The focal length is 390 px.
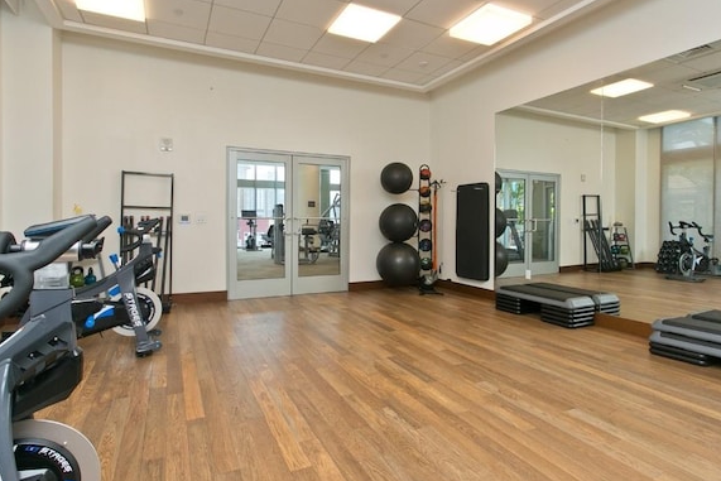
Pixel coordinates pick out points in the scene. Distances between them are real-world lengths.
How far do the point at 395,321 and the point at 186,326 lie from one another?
2408mm

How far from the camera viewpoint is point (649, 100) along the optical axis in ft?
14.7

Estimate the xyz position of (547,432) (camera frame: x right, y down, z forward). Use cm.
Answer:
(104, 107, 219)

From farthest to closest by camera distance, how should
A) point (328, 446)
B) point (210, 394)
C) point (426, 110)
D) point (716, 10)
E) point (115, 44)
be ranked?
point (426, 110)
point (115, 44)
point (716, 10)
point (210, 394)
point (328, 446)

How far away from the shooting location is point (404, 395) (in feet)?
8.69

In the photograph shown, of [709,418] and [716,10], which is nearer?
[709,418]

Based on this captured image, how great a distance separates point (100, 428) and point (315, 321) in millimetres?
2630

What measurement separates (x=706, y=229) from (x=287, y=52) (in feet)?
18.4

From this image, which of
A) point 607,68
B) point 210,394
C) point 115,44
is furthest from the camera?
point 115,44

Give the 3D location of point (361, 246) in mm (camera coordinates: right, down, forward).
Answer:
(20, 112, 6888)

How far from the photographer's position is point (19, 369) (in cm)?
107

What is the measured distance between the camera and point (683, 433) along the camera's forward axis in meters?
2.16

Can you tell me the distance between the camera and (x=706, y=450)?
79.3 inches

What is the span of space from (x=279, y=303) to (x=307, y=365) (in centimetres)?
260

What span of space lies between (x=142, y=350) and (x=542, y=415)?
3161 millimetres

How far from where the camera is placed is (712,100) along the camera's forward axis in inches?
164

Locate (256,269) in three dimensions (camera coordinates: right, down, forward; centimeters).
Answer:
(-163, 46, 614)

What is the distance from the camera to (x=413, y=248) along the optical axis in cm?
681

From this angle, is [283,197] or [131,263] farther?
[283,197]

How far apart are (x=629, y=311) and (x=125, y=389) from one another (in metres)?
4.89

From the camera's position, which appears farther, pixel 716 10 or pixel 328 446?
pixel 716 10

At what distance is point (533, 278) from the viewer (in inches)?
226

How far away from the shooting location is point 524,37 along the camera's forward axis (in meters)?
4.83
